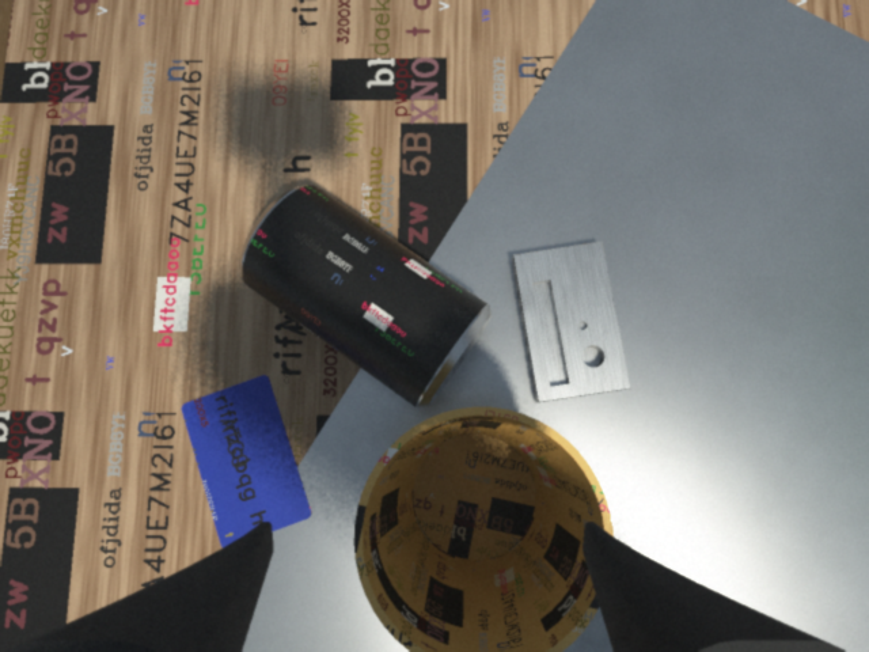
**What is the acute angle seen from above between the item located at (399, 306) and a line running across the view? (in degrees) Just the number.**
35

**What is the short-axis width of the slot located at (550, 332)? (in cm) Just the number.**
1.1

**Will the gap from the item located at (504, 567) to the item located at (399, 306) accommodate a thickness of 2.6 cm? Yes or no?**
no

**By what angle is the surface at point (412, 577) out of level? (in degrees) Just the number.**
84

